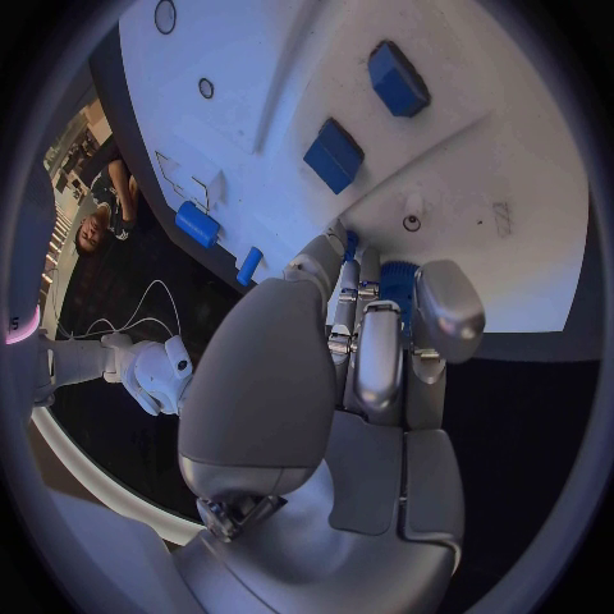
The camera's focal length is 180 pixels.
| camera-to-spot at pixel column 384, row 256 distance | 5 in |
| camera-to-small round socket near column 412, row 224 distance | 3 in |
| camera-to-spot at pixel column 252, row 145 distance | 4 in |
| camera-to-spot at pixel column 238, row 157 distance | 4 in |
